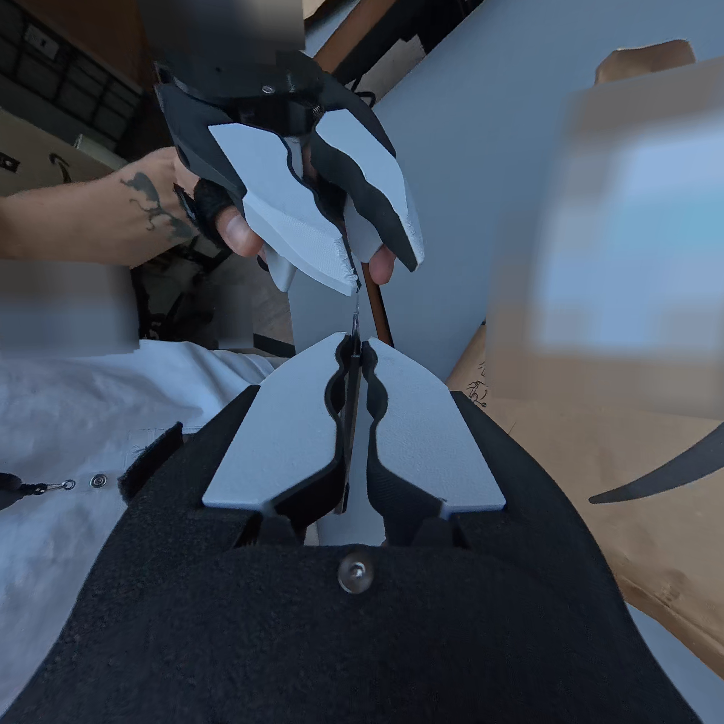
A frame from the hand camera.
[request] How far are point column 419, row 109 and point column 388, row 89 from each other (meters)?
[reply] 0.308 meters
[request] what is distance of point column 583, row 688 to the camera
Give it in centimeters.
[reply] 3.8 centimeters
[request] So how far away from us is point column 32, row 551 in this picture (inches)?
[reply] 8.5 inches
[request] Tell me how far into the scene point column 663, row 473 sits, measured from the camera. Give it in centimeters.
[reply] 18.5 centimeters
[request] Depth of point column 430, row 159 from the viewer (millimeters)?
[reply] 408 millimeters
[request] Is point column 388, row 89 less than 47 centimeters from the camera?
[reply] no
